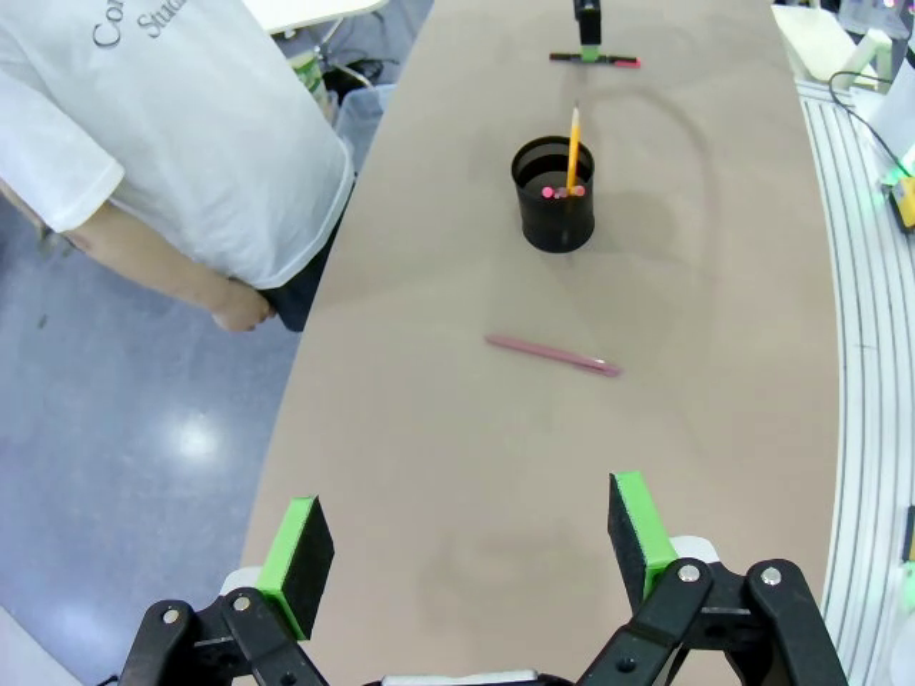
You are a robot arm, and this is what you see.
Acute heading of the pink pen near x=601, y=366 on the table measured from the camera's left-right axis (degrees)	20
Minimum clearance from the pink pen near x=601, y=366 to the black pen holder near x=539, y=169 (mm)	102
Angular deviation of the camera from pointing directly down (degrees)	25
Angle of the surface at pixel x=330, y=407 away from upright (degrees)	90
